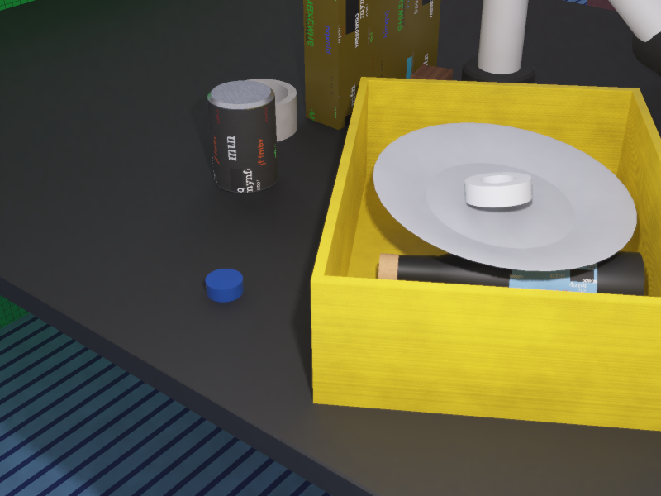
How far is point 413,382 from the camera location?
70.6cm

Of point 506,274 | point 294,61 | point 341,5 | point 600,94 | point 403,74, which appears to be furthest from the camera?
point 294,61

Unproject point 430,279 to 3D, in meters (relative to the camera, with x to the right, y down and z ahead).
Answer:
(0.091, 0.029, 0.814)

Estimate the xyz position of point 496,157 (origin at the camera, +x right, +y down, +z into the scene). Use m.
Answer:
(0.168, -0.092, 0.913)

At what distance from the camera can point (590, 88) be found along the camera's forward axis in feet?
3.181

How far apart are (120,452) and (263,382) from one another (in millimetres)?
867

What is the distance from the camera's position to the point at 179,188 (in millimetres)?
1034

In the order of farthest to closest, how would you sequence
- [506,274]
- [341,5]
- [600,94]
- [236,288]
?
[341,5] → [600,94] → [236,288] → [506,274]

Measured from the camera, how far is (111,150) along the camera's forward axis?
111.9cm

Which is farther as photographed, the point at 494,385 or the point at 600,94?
the point at 600,94

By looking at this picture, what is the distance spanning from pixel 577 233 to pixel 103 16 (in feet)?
3.396

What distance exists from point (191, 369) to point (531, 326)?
0.950ft

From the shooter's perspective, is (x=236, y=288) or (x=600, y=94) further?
(x=600, y=94)

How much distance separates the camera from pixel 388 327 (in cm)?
68.0

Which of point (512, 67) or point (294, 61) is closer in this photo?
point (512, 67)

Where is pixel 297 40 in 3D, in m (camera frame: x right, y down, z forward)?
(-0.052, -0.332, 1.445)

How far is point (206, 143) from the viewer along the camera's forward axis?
113.3 centimetres

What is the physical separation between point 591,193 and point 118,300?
0.462 metres

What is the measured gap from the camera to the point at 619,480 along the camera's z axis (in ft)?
2.161

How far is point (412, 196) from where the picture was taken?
0.838 meters

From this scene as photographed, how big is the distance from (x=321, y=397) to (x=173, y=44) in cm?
87.2

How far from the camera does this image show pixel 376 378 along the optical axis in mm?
708

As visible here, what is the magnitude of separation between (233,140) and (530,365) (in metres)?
0.446
